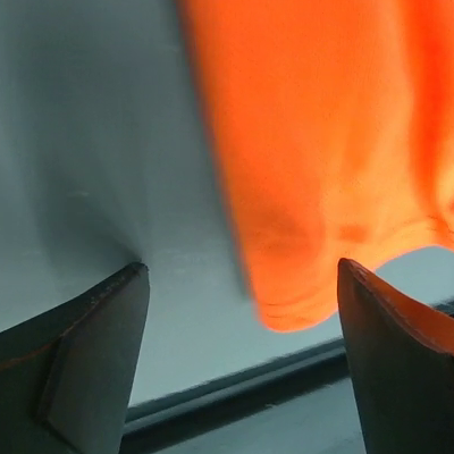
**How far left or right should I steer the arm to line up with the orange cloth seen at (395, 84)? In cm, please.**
Best guess: 5.4 cm right.

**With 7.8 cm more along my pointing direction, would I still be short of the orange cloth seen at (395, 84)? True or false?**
False

